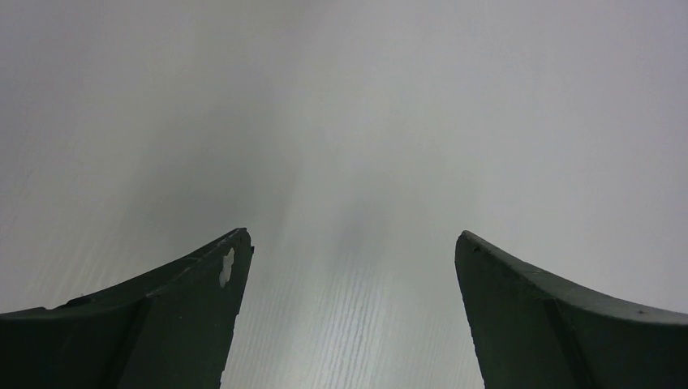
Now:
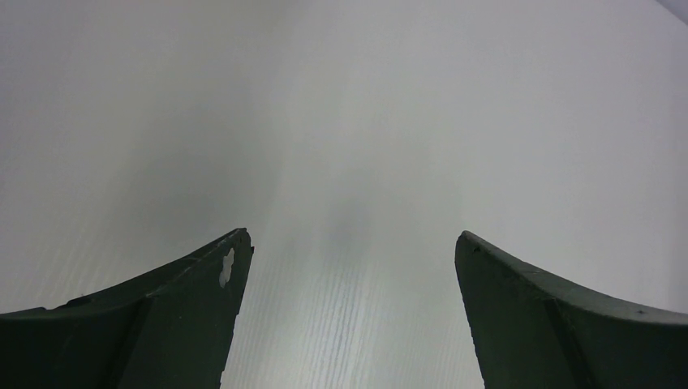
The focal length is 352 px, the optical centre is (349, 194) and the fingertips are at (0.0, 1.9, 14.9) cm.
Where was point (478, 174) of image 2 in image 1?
[493, 176]
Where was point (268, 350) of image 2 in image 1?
[286, 349]
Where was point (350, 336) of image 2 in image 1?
[370, 337]
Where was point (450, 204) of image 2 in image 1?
[464, 206]
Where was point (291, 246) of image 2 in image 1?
[307, 246]
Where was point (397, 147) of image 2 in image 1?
[412, 147]
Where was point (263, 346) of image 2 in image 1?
[281, 345]
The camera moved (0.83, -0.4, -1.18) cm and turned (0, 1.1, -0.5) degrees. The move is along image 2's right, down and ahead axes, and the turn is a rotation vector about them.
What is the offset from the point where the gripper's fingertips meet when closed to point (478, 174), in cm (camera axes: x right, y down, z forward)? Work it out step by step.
In image 1: (493, 176)
Lens distortion: small
Corrected for the turn = (493, 176) rotated by (0, -1.1, 0.5) degrees = (485, 177)
Parallax in x = 485 - 478 = 7 px, too small to triangulate
Estimated depth ~ 33.4 cm
Right of the camera = (x - centre x) * depth / focal length = (478 - 349) * 33.4 / 352 = 12.2 cm
Down from the camera = (y - centre y) * depth / focal length = (174 - 194) * 33.4 / 352 = -1.9 cm
From the fingertips = (right, down, depth) - fingertips = (12.2, -1.9, 33.4) - (0.0, 1.9, 14.9) = (12.2, -3.8, 18.5) cm
Would the fingertips close on that exact spot? no
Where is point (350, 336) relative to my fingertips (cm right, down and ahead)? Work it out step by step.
In image 1: (370, 337)
Lens distortion: small
Corrected for the turn = (370, 337) rotated by (0, -1.1, 0.5) degrees = (362, 337)
Parallax in x = 362 - 350 = 12 px
Pixels from centre = 362 - 349 = 13 px
Depth = (focal length * move right - pixels from centre * move ahead) / parallax = (352 * 0.83 - 13 * (-1.18)) / 12 = (292.16 - (-15.34)) / 12 = 307.5 / 12 = 25.6 cm
Right of the camera = (x - centre x) * depth / focal length = (350 - 349) * 25.6 / 352 = 0.1 cm
Down from the camera = (y - centre y) * depth / focal length = (336 - 194) * 25.6 / 352 = 10.3 cm
From the fingertips = (right, down, depth) - fingertips = (0.1, 10.3, 25.6) - (0.0, 1.9, 14.9) = (0.1, 8.4, 10.7) cm
Would the fingertips close on that exact spot? no
